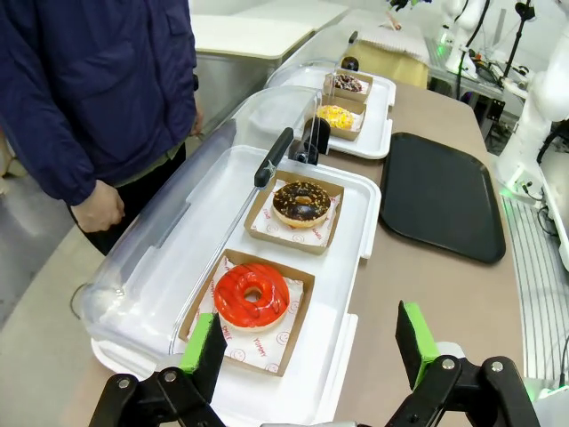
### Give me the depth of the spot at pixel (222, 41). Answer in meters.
The depth is 1.176 meters.

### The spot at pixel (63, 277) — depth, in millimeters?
I'd say 1296 millimeters.

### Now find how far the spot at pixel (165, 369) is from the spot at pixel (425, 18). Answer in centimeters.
Somewhere around 306.7 centimeters.

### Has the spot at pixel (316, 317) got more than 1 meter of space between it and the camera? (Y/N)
N

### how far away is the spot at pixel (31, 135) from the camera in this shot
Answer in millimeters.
379 millimeters.

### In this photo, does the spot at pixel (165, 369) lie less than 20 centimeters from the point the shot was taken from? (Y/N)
Y

